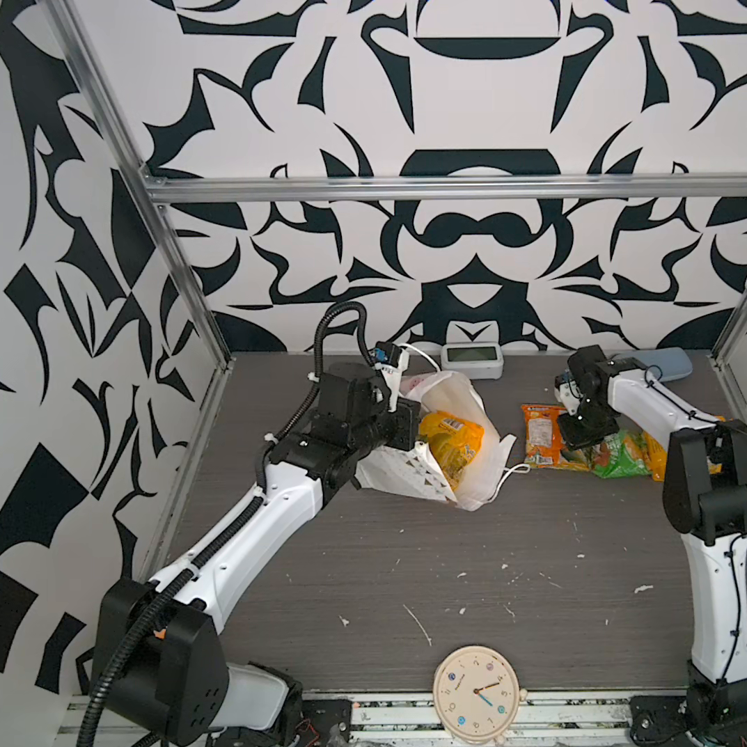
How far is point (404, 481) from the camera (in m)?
0.869
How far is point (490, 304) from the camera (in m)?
1.190
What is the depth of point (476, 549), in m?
0.929
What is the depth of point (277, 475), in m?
0.559
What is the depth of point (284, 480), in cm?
55.5
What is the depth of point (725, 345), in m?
1.235
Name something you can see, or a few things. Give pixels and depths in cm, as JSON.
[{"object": "white digital clock", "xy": [477, 358], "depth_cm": 129.4}]
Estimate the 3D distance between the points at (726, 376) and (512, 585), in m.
0.767
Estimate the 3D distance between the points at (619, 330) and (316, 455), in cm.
88.9
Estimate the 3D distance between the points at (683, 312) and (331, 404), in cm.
90.9
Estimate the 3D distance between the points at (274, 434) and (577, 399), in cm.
55.4
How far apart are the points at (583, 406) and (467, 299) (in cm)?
40.5
